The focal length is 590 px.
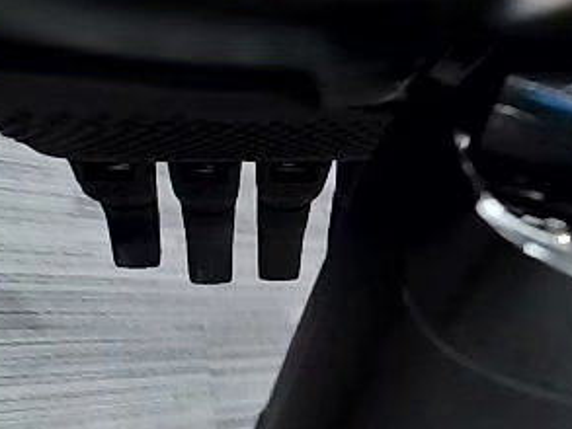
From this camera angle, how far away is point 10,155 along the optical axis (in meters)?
0.673

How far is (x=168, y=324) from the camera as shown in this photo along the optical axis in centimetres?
73.2

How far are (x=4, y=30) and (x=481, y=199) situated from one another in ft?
0.157

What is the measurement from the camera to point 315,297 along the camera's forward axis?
0.072m

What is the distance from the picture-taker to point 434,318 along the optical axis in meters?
0.057

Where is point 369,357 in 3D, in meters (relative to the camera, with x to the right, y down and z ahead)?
(0.009, 0.015, 0.061)

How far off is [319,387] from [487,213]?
0.028 meters

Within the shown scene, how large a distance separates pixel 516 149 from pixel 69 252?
0.689m

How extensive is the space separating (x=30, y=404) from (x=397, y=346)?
2.119ft

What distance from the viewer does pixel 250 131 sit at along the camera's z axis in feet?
0.248

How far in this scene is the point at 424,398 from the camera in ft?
0.195

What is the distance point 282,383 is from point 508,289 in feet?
0.108

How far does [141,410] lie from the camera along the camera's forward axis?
675mm

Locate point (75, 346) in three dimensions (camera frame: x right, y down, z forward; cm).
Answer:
(-24.1, 15.1, 65.2)

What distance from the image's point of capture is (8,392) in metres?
0.597

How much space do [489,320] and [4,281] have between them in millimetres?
664

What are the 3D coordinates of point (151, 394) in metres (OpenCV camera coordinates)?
(-0.163, 0.218, 0.688)

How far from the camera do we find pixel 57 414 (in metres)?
0.619
